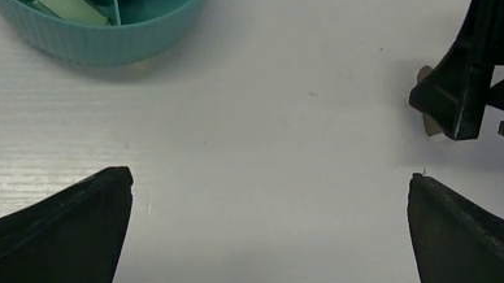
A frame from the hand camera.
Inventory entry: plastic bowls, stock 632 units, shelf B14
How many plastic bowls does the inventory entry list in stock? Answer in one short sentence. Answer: The entry lists 632 units of plastic bowls in stock.
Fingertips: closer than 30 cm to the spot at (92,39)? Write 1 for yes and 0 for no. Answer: 1
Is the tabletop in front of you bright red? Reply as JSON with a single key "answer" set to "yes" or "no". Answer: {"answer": "no"}
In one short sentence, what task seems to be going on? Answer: A black gripper at the right seems to be picking up or putting down a small brown and white object on a pale table.
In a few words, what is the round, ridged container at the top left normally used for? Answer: Holding small items
